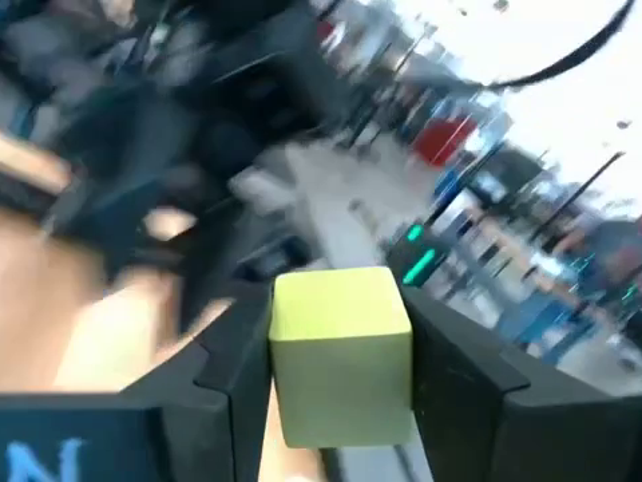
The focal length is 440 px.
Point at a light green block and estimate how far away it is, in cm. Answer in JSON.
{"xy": [340, 327], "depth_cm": 8.9}
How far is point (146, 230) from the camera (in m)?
0.169
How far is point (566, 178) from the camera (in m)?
4.246
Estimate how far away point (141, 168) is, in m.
0.168
